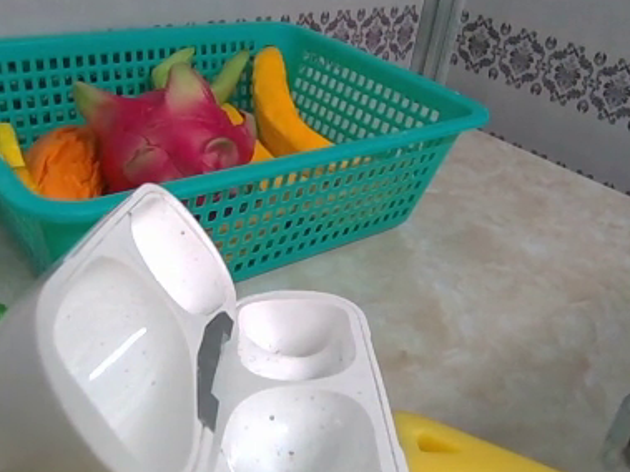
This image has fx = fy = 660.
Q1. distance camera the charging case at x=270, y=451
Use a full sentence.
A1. The camera is separated from the charging case at x=270, y=451 by 6.5 centimetres.

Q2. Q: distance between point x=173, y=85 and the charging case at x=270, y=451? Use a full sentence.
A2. In the real scene, point x=173, y=85 and the charging case at x=270, y=451 are separated by 38.7 centimetres, point to point.

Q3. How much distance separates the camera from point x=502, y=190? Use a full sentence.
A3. Point x=502, y=190 sits 62.4 centimetres from the camera.

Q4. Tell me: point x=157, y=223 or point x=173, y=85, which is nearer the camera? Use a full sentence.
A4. Between point x=157, y=223 and point x=173, y=85, the lens is nearest to point x=157, y=223.

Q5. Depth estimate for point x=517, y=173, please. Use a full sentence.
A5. Point x=517, y=173 lies at roughly 66.2 centimetres from the camera.

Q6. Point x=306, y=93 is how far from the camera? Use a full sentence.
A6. Point x=306, y=93 lies at roughly 61.4 centimetres from the camera.

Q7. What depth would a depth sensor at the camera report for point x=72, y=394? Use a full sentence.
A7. The range from the camera to point x=72, y=394 is 5.4 centimetres.

